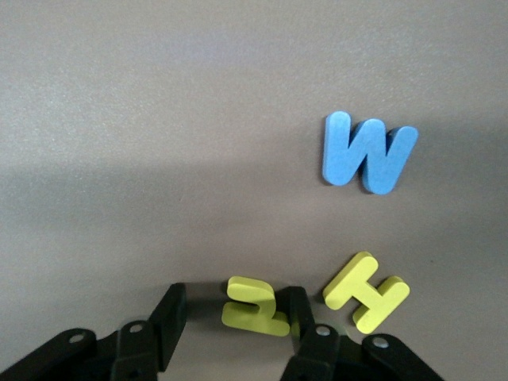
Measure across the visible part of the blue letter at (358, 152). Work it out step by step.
Real span ≈ 3.6 cm
Endpoints: (324, 145), (405, 163)
Apparent span = √((405 − 324)² + (163 − 145)²) = 83 px
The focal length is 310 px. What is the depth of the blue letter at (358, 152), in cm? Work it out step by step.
Depth = focal length × real span / apparent span = 310 × 3.6 / 83 = 13.4 cm
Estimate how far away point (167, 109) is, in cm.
13.7
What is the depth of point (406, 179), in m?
0.141
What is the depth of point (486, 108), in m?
0.134
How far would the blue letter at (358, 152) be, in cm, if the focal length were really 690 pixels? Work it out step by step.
Depth = focal length × real span / apparent span = 690 × 3.6 / 83 = 29.9 cm
